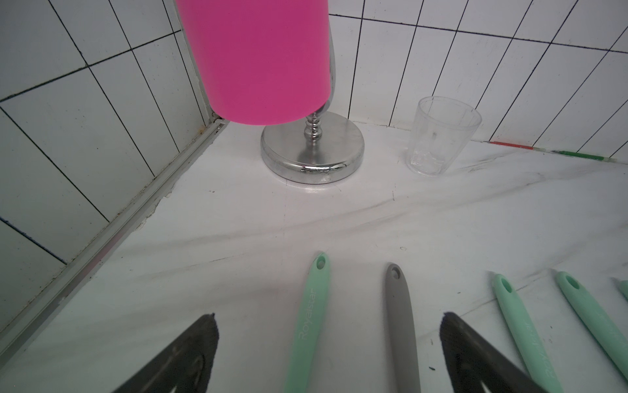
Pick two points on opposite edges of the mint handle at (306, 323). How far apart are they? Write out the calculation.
Real size: about 1.9 cm
Edges: (296, 321), (322, 327)
Apparent size = sqrt((322 - 296)^2 + (327 - 321)^2) = 27 px
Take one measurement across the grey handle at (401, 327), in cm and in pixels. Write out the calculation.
Real size: about 2.1 cm
Edges: (386, 330), (414, 326)
Apparent size = sqrt((414 - 386)^2 + (330 - 326)^2) = 28 px
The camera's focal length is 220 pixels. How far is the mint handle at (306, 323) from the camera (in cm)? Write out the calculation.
Depth = focal length * real size / apparent size = 220 * 1.9 / 27 = 15.5 cm
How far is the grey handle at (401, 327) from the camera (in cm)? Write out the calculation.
Depth = focal length * real size / apparent size = 220 * 2.1 / 28 = 16.5 cm
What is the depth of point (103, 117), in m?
0.26
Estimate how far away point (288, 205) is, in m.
0.24
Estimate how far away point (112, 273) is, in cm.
18.1
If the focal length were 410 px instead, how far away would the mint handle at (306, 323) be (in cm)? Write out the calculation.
Depth = focal length * real size / apparent size = 410 * 1.9 / 27 = 28.9 cm
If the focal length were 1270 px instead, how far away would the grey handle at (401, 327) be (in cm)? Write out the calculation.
Depth = focal length * real size / apparent size = 1270 * 2.1 / 28 = 95.2 cm
